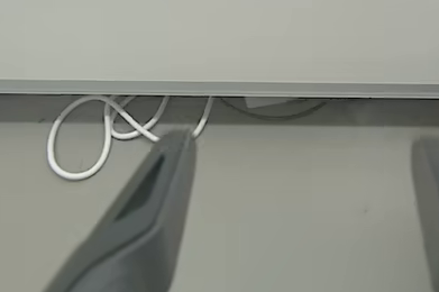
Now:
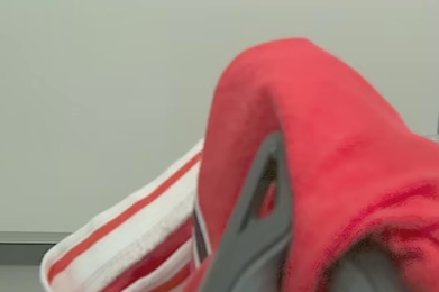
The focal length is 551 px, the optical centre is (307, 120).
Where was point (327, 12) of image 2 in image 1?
out of view
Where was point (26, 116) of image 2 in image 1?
out of view
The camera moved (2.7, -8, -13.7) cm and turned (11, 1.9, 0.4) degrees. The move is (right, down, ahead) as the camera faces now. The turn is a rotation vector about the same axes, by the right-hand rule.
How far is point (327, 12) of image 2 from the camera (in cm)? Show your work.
Match in image 1: out of view, so can't triangulate
Depth ~ 62.8 cm
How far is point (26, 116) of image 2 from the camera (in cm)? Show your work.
Match in image 1: out of view, so can't triangulate
Depth ~ 69.4 cm
